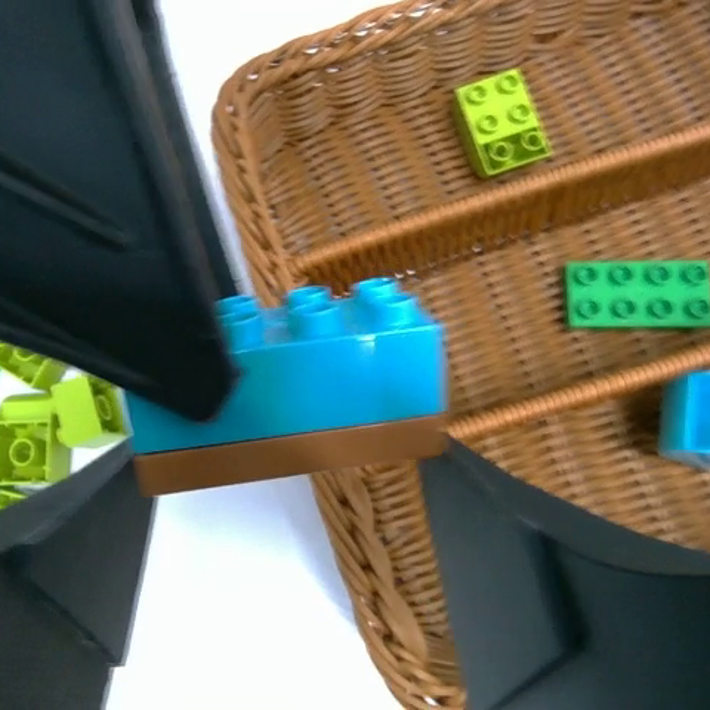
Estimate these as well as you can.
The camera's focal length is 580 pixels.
<question>Would a small leftward shift of the gripper, as seen by the wrist camera, take it toward or away from the green two-by-four brick near (639, 292)?</question>
<answer>away from</answer>
<question>To bring the green two-by-four brick near (639, 292) and the gripper together by moving only the green two-by-four brick near (639, 292), which way should it go in the camera view: left or right?</question>
<answer>left</answer>
<question>Which statement about distance from the camera is true: the green two-by-four brick near (639, 292) is nearer or the thin brown-orange brick near (303, 448) is nearer?</question>
<answer>the thin brown-orange brick is nearer</answer>
<question>After trading the spots of the thin brown-orange brick near (303, 448) and the lime-yellow square brick near (503, 123), which way would the lime-yellow square brick near (503, 123) have moved in the picture, left or right?</question>
<answer>left</answer>
<question>If you sort the lime-yellow square brick near (503, 123) and the thin brown-orange brick near (303, 448) by x ascending, which is at index 0, the thin brown-orange brick near (303, 448) or the lime-yellow square brick near (503, 123)?</question>
<answer>the thin brown-orange brick</answer>
<question>If a fog effect that thickens with distance were added to this image, which of the lime-yellow square brick near (503, 123) or the thin brown-orange brick near (303, 448) would stay more clearly visible?</question>
<answer>the thin brown-orange brick</answer>
